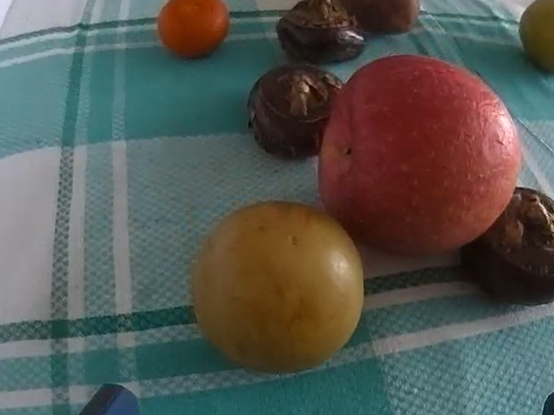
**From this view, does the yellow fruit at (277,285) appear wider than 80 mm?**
No.

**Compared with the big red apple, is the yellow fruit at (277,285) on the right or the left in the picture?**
Left.

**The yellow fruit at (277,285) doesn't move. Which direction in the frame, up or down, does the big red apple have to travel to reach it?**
Down.

